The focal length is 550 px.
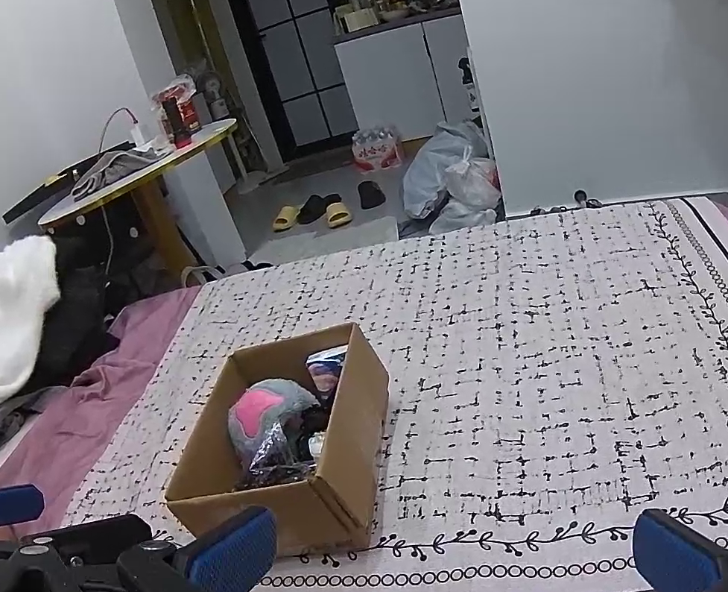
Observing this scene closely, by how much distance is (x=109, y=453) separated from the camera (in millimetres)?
691

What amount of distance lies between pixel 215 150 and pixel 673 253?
3.02 metres

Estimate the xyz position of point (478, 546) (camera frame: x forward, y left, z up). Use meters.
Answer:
(0.387, -0.084, -0.189)

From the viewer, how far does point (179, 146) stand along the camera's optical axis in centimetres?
122.3

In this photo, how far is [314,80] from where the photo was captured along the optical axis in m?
3.38

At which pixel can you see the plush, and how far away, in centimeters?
[266,412], 49.6 centimeters

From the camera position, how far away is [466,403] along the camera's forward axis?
0.54 m

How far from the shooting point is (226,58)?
333.3 centimetres

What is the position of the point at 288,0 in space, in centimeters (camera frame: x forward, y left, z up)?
(312.0, 52.8, 185.2)

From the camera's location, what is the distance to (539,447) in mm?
461

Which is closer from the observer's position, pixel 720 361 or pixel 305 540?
pixel 305 540

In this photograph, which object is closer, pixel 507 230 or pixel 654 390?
pixel 654 390

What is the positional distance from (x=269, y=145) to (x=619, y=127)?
8.198ft

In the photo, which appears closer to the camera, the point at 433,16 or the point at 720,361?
the point at 720,361

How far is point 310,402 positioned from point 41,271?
0.70 metres

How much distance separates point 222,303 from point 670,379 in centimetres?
73.7

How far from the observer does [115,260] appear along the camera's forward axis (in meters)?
1.65

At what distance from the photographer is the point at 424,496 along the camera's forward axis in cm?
44.4
